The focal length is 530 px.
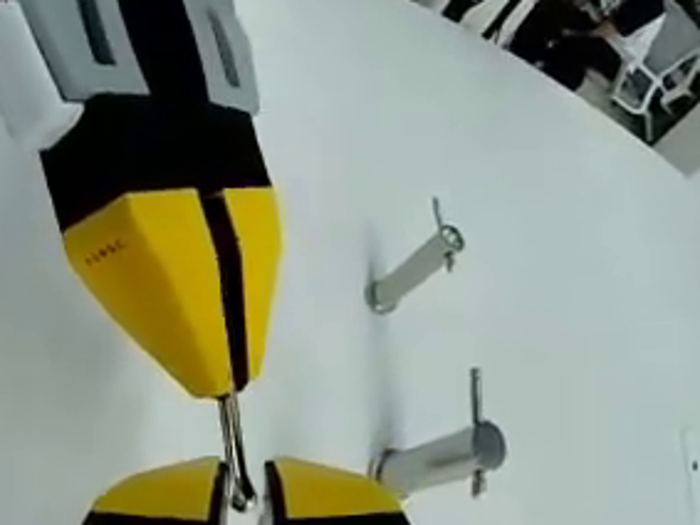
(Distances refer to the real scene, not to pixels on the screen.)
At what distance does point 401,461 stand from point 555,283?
0.221m

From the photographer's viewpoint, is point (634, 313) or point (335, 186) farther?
point (634, 313)

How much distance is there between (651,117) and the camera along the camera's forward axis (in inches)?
120.49

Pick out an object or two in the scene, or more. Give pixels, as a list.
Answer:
- loose cotter pin (236, 454)

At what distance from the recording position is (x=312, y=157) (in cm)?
31.0

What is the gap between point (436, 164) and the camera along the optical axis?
37.2cm

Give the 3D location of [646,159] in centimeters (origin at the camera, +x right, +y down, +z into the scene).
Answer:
(45.8, -14.0, 69.1)

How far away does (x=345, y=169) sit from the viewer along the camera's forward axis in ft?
1.043

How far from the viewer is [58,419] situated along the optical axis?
0.168m

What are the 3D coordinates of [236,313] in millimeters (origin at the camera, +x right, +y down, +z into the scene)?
(-26, 12, 120)

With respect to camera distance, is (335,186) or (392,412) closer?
(392,412)

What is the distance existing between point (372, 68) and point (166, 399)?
0.307 meters

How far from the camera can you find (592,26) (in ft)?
6.483

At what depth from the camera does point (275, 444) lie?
210 mm

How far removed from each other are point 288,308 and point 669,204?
64.5 centimetres

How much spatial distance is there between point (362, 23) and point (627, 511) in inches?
17.63

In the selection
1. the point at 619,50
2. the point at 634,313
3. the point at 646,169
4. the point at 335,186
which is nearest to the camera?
the point at 335,186

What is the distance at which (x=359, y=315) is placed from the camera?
268 mm
